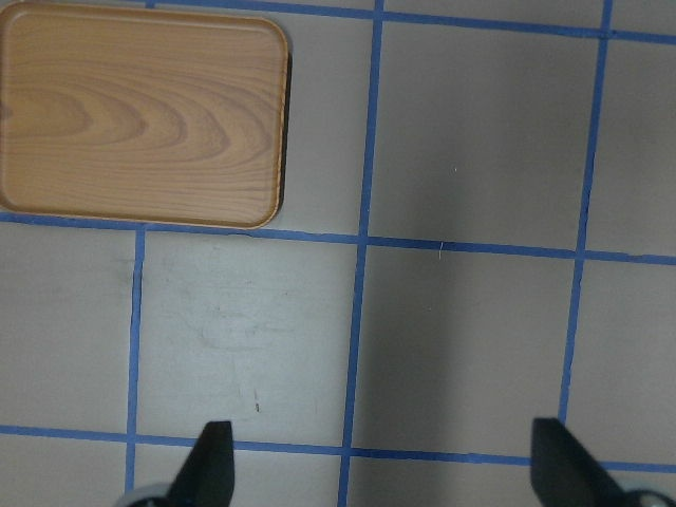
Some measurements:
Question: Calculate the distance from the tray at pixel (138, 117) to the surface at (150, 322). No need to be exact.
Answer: 22 cm

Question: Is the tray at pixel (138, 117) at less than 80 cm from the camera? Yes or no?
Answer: yes

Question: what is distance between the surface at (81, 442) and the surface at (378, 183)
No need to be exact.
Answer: 44 cm

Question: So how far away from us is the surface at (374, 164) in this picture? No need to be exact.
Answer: 53 cm

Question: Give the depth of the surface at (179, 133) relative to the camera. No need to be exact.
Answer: 53 cm

